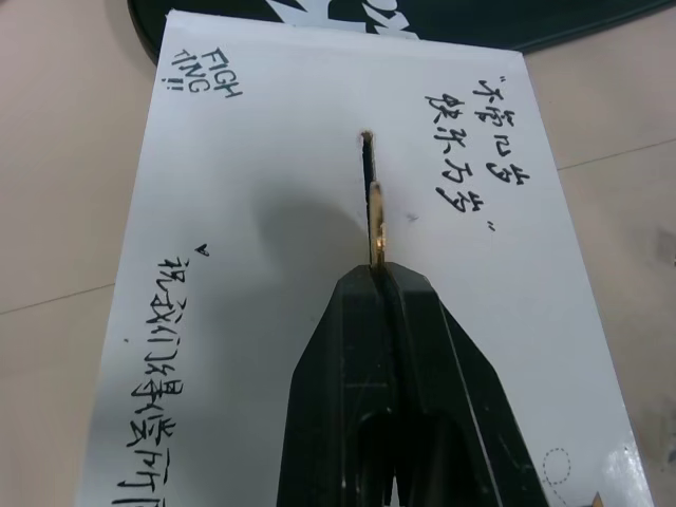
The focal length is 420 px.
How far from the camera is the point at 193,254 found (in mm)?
106

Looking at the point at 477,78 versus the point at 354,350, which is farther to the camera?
the point at 477,78

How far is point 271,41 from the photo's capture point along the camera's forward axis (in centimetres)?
13.6

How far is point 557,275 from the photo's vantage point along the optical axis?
0.116 meters

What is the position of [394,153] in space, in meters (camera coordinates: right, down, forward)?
(0.016, -0.030, 0.124)

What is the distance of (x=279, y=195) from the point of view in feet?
0.376

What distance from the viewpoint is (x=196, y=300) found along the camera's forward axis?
102mm

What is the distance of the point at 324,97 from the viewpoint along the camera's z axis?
0.129 metres

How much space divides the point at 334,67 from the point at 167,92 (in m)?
0.052

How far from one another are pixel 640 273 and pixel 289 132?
11.41 inches

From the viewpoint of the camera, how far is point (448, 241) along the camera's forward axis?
11.5 cm

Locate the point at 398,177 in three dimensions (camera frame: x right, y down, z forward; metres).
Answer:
(0.017, -0.022, 0.121)

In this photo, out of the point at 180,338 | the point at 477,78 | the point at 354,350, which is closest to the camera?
the point at 354,350

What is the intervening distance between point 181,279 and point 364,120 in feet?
0.231

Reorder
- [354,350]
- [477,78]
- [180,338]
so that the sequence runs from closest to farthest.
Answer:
[354,350] → [180,338] → [477,78]

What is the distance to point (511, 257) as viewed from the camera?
11.6 cm

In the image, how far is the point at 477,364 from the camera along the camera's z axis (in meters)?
0.066

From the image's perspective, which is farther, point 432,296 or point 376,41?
point 376,41

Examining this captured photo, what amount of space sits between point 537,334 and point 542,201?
0.135 ft

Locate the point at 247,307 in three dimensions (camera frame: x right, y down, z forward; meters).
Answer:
(-0.022, 0.013, 0.102)

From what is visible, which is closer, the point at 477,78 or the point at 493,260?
the point at 493,260

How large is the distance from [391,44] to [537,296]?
0.094 metres

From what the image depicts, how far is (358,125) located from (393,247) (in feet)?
0.134
